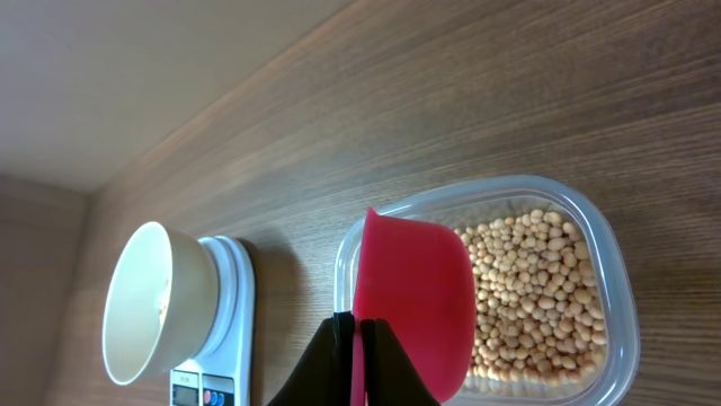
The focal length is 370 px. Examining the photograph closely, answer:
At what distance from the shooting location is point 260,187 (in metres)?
0.466

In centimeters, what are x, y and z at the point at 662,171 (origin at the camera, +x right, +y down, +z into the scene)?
(17.5, -1.7, 20.6)

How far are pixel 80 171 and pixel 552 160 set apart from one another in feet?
3.329

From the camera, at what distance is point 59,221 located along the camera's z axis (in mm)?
952

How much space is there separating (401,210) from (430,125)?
0.121m

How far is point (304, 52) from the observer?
47.3 centimetres

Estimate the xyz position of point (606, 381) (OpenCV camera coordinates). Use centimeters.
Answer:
(10.0, 7.2, 14.5)

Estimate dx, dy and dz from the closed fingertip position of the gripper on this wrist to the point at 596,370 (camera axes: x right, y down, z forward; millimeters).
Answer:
(110, 42, 71)

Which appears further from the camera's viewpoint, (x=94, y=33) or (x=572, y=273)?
(x=94, y=33)

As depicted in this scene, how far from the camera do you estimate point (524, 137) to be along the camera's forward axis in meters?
0.263

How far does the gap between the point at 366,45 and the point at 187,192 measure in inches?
15.26

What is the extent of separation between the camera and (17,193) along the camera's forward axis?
899 mm

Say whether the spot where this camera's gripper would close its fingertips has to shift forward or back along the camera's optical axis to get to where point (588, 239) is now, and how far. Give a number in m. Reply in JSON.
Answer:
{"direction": "forward", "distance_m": 0.068}

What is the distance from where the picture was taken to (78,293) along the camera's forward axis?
0.877 meters

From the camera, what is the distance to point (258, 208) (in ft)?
1.509

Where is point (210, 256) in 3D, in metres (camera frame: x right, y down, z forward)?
(-0.166, 0.061, 0.412)

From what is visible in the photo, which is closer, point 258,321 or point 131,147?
point 258,321

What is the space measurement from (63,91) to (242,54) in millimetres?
319

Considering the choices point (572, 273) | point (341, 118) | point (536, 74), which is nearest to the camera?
point (572, 273)

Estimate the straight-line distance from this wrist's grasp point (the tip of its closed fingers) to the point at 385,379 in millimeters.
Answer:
33

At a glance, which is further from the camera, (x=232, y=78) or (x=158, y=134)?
(x=158, y=134)

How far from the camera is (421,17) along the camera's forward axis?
35.5 cm

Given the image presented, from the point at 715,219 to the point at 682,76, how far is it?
8.6cm

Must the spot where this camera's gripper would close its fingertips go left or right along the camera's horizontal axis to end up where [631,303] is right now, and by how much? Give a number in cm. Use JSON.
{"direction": "right", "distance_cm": 11.3}

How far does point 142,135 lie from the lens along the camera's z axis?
0.723 m

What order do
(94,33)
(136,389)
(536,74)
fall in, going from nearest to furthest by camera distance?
(536,74) < (94,33) < (136,389)

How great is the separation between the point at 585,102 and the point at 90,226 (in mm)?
1100
